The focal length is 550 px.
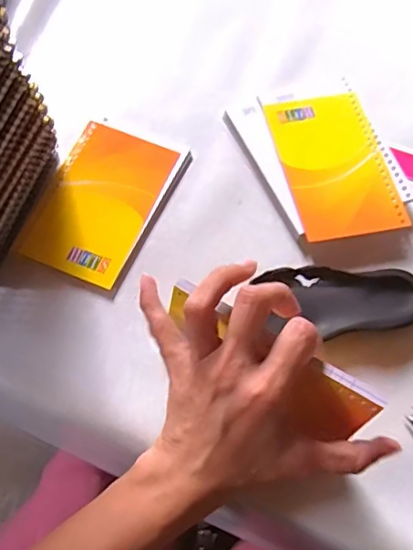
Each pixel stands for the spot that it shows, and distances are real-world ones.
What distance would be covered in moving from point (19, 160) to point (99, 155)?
0.08 meters

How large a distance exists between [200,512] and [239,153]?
0.895 ft

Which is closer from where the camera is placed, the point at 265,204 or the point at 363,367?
the point at 363,367

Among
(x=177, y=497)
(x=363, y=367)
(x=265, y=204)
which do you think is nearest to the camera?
(x=177, y=497)

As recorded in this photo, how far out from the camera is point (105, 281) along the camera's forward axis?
394mm

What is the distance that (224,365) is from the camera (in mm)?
290

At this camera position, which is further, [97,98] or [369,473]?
[97,98]

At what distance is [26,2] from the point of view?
1.710ft

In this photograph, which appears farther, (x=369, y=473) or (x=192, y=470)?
(x=369, y=473)

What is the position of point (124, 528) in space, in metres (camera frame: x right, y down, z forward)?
(-0.044, 0.137, 0.293)

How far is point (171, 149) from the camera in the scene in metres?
0.45

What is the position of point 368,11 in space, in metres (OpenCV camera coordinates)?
(0.149, -0.242, 0.524)

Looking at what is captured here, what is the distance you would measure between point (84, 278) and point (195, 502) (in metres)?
0.18

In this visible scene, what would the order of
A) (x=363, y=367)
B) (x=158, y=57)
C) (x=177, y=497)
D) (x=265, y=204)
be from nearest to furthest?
(x=177, y=497), (x=363, y=367), (x=265, y=204), (x=158, y=57)

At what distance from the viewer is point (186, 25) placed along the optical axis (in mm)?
510

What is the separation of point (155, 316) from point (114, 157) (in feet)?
0.54

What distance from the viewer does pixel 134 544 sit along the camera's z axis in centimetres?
29.1

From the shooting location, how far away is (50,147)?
0.43 m

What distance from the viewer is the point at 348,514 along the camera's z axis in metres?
0.35

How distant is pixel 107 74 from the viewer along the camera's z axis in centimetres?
47.1

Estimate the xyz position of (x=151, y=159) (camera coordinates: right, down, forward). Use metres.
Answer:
(-0.043, -0.091, 0.439)

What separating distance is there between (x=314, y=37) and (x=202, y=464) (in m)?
0.40

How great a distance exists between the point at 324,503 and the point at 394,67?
370 millimetres
